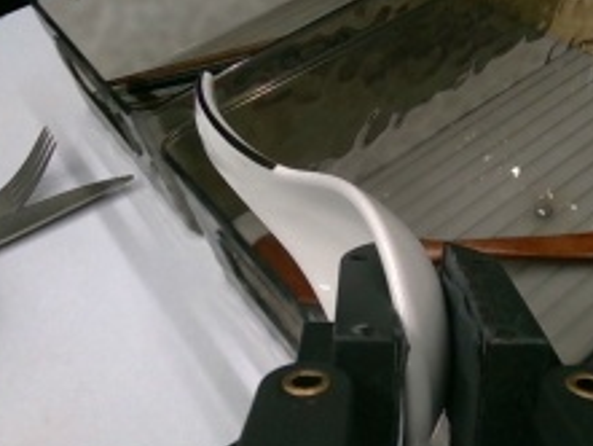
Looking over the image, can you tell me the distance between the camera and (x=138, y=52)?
372 millimetres

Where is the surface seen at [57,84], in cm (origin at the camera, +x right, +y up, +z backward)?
(-15.3, 8.9, -39.7)

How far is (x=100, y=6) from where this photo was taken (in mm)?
346

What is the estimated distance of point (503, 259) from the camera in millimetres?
237

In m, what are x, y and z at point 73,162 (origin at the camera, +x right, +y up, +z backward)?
(-0.123, 0.033, -0.341)

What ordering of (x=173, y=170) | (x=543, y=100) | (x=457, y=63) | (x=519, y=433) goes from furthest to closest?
(x=543, y=100) > (x=457, y=63) > (x=173, y=170) > (x=519, y=433)

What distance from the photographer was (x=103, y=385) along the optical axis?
0.794 ft

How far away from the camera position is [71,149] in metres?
0.350

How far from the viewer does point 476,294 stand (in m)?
0.081

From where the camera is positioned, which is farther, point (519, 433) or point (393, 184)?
point (393, 184)

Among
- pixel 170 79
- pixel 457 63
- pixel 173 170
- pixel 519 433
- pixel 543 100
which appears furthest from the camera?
pixel 170 79

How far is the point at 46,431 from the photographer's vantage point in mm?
234

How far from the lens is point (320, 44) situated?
0.256m

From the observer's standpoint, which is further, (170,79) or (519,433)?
(170,79)

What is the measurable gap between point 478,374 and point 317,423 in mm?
23

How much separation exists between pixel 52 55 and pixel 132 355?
0.264m

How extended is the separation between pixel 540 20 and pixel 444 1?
7.8 cm

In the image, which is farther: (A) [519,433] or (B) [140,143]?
(B) [140,143]

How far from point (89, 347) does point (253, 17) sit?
25.1cm

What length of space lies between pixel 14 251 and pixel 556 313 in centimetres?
25.7

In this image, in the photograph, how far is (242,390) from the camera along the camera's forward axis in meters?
0.227

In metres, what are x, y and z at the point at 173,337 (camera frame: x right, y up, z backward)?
(-0.051, -0.048, -0.250)

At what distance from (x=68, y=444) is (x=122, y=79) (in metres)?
0.224
